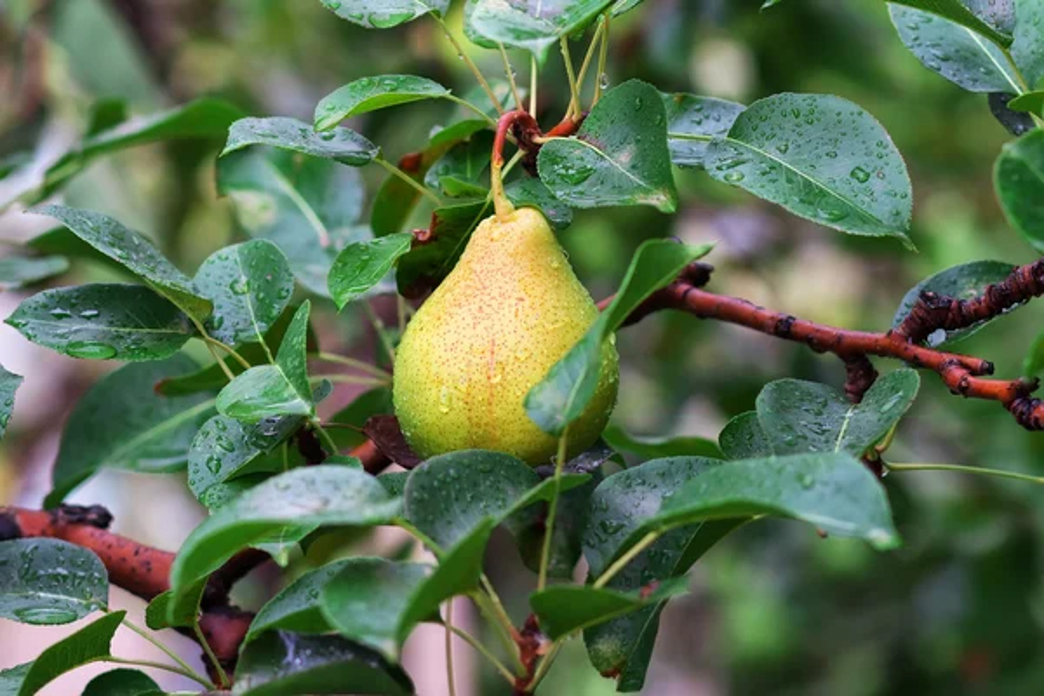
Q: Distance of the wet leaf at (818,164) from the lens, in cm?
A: 55.4 cm
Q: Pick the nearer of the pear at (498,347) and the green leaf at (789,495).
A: the green leaf
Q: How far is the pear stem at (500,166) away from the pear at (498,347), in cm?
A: 6.6 cm
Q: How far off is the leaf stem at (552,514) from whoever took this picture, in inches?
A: 19.5 in
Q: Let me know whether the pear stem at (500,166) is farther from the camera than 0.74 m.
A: no
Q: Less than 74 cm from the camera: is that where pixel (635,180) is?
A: yes
